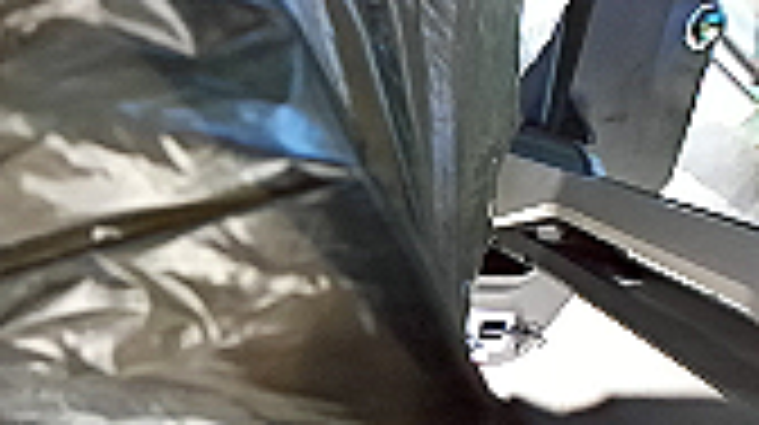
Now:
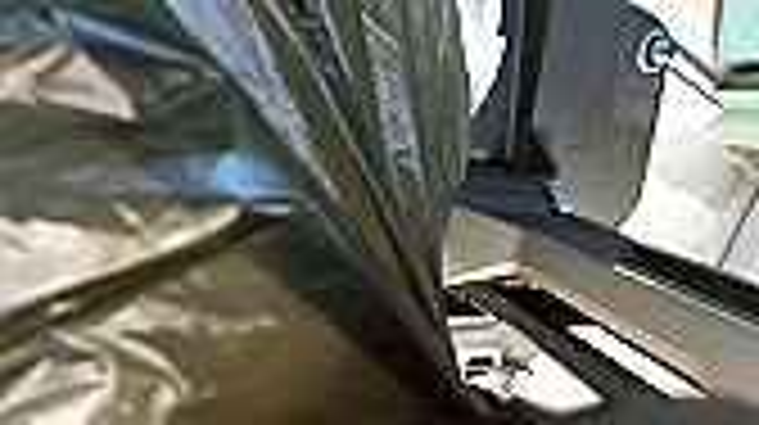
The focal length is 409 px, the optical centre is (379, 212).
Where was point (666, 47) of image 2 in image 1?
[716, 21]
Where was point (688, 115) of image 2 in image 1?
[723, 108]
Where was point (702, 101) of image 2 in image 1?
[739, 96]
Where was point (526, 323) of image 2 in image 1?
[559, 264]
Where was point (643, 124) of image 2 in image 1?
[683, 102]
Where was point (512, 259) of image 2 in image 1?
[551, 201]
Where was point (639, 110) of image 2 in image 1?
[680, 88]
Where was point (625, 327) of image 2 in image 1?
[669, 264]
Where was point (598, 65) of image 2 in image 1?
[644, 35]
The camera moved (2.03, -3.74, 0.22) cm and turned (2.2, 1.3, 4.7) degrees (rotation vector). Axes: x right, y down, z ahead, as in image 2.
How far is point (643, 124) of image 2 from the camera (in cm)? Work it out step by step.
Match in image 1: (683, 102)
Lens distortion: small
Without the rotation = (683, 102) rotated by (-2.2, -1.3, -4.7) degrees = (657, 97)
Shift in y = 97 - 124 = -27 px
Pixels from centre = 97 - 212 = -115 px
Depth = (focal length × move down - pixels from centre × move ahead) / shift = (409 × (-3.74) - (-115) × 0.22) / (-27) = (-1529.66 - (-25.3)) / (-27) = -1504.36 / (-27) = 55.7 cm
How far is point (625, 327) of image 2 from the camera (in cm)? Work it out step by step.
Match in image 1: (669, 264)
Lens distortion: small
Without the rotation = (669, 264) rotated by (-2.2, -1.3, -4.7) degrees = (660, 256)
Shift in y = 256 - 327 = -71 px
Pixels from centre = 256 - 212 = 44 px
Depth = (focal length × move down - pixels from centre × move ahead) / shift = (409 × (-3.74) - 44 × 0.22) / (-71) = (-1529.66 - 9.68) / (-71) = -1539.34 / (-71) = 21.7 cm
